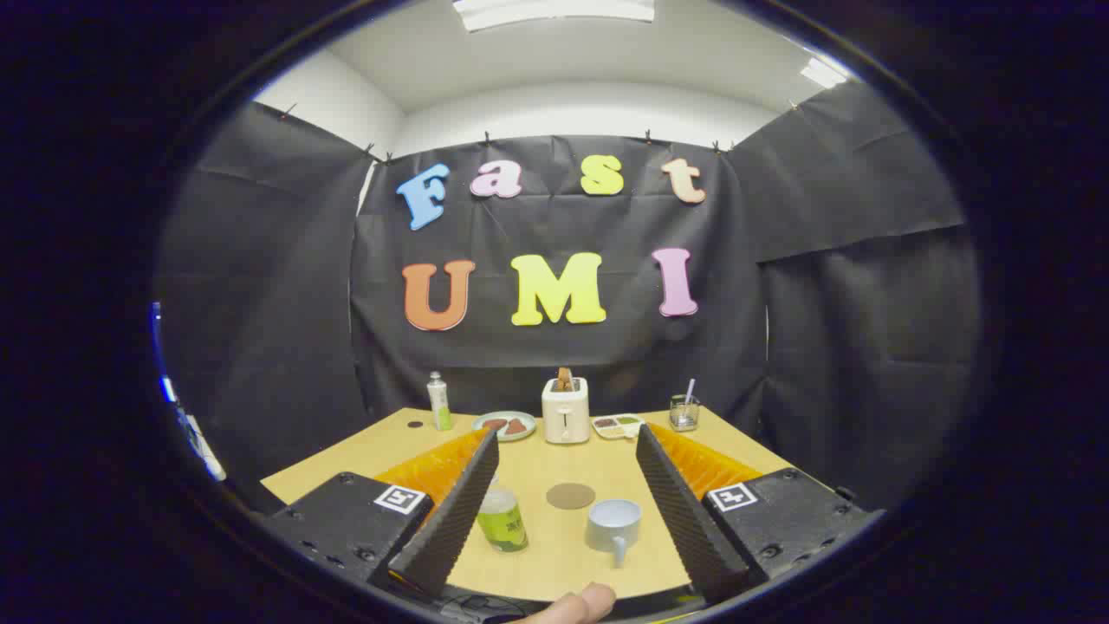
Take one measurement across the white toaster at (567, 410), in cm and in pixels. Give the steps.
Actual span: about 12.5 cm
Opposite edges: (542, 413), (588, 409)
Apparent span = sqrt((588 - 542)^2 + (413 - 409)^2) = 46 px
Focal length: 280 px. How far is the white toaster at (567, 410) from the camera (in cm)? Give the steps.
Distance = focal length * actual span / apparent span = 280 * 12.5 / 46 = 76.1 cm
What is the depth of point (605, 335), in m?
1.01
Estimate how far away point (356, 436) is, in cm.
59.8
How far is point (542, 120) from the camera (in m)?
1.10
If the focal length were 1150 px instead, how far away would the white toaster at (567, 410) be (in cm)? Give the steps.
Distance = focal length * actual span / apparent span = 1150 * 12.5 / 46 = 312.5 cm
